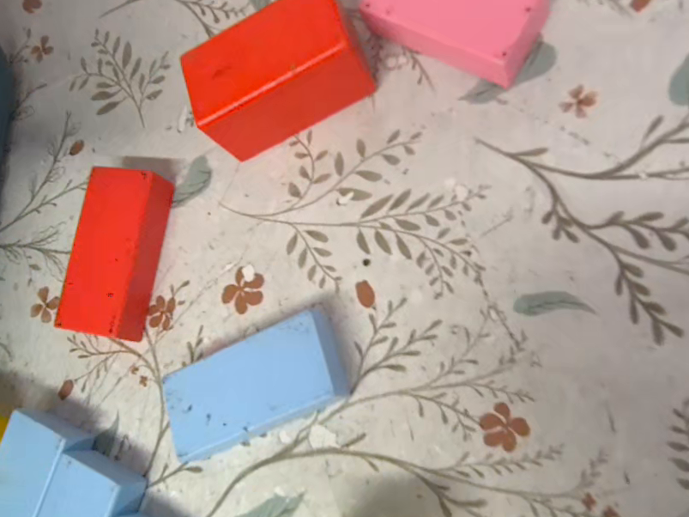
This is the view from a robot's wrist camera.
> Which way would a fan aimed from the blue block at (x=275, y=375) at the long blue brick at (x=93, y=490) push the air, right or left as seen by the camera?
left
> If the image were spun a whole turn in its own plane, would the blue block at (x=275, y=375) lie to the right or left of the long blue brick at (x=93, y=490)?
right
